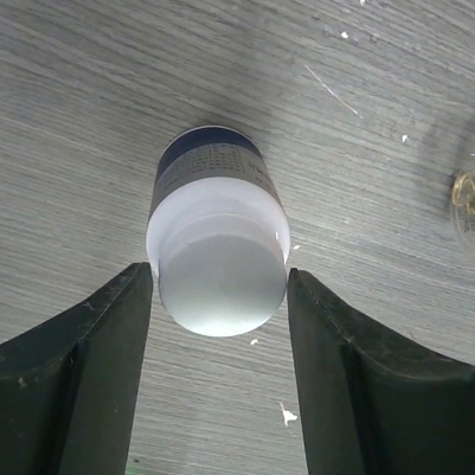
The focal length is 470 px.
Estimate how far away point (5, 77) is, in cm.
18.9
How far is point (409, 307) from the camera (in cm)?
26.1
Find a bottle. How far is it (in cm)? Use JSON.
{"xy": [217, 243], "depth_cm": 13.3}
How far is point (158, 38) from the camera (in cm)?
18.6
